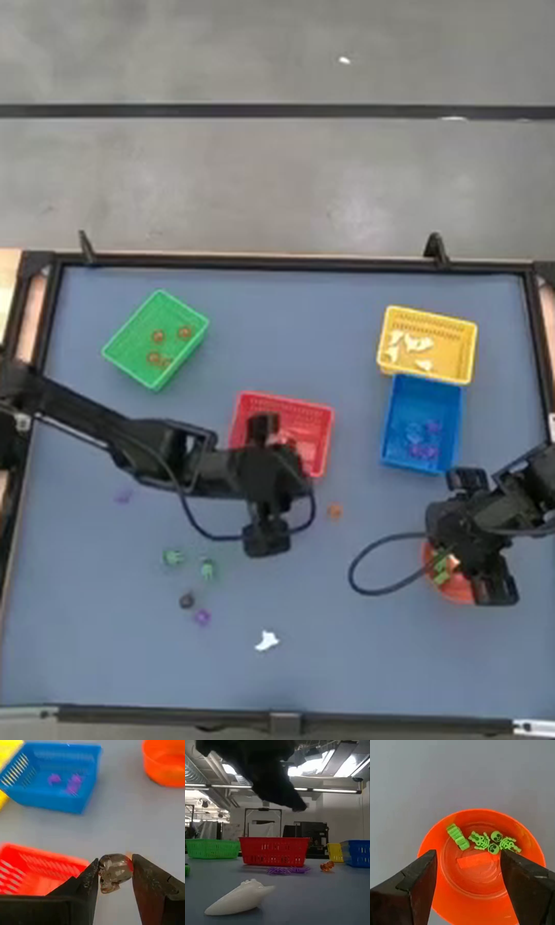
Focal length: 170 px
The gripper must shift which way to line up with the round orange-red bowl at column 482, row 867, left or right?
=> The side of the gripper that the round orange-red bowl at column 482, row 867 is on is the right.
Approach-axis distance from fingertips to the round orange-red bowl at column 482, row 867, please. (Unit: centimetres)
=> In the pointing direction, the distance still to close between the jaws and the round orange-red bowl at column 482, row 867 is 7.4 cm.
